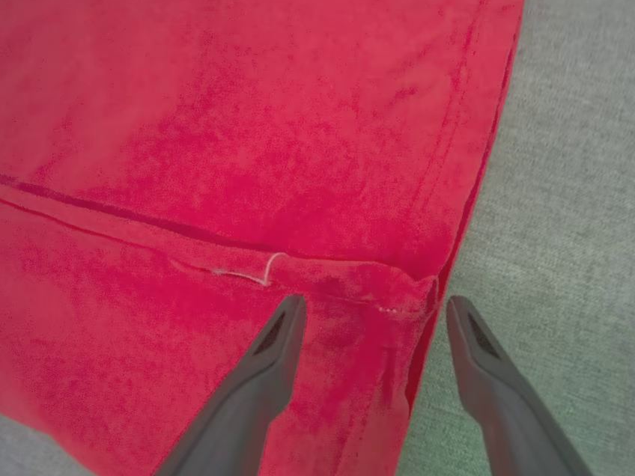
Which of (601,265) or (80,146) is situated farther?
(80,146)

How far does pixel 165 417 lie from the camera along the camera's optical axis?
0.13 metres

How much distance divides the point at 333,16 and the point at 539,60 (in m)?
0.08

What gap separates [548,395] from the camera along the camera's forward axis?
111mm

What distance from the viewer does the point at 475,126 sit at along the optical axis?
129 mm

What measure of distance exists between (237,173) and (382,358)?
84mm

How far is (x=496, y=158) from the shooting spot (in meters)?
0.13

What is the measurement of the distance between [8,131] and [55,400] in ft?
0.39

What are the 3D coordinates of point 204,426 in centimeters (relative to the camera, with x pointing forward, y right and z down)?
(6.8, -2.0, 3.4)

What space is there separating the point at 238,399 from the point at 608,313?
0.12m

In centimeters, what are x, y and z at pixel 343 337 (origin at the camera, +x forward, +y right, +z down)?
(12.0, 0.9, 3.3)

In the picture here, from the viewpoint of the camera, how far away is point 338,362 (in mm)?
120

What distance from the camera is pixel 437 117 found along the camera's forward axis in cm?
13.3

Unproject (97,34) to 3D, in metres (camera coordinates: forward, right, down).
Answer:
(0.171, -0.094, -0.088)

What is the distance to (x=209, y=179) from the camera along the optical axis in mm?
144

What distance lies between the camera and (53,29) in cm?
18.1

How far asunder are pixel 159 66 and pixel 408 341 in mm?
143

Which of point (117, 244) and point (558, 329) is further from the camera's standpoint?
point (117, 244)

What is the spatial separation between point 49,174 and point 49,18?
81mm

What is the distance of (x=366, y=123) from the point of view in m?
0.14

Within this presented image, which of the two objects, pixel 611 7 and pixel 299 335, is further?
pixel 611 7
